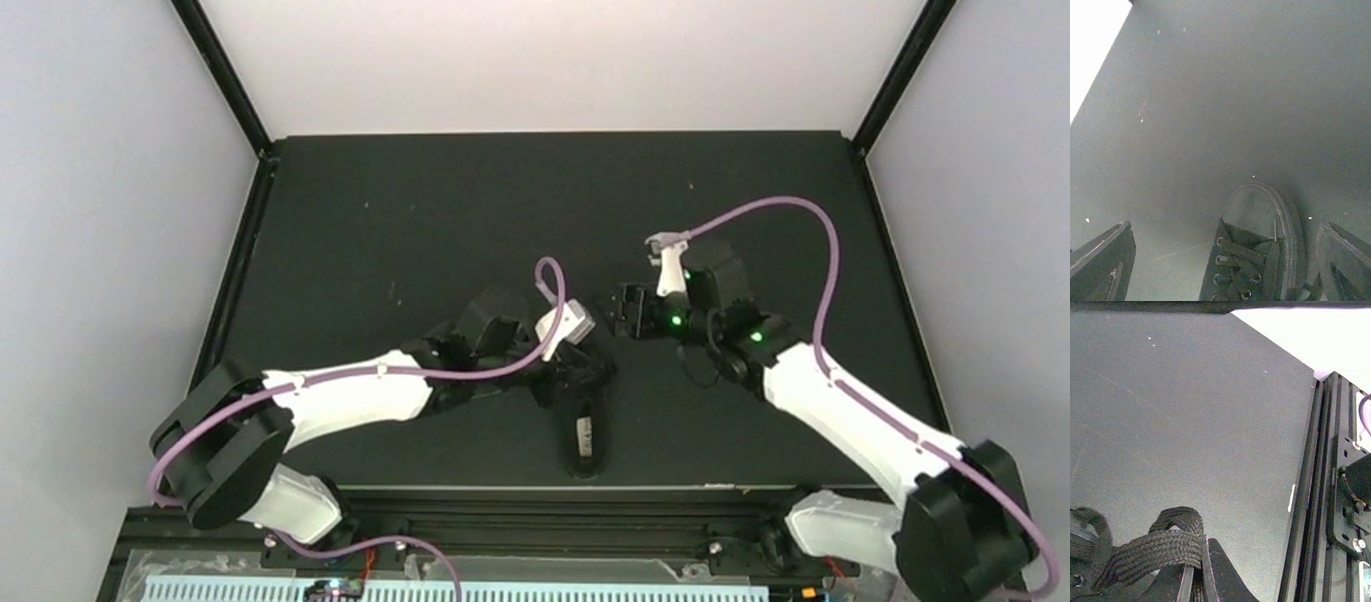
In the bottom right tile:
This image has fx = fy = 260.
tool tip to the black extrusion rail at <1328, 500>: 28.9 centimetres
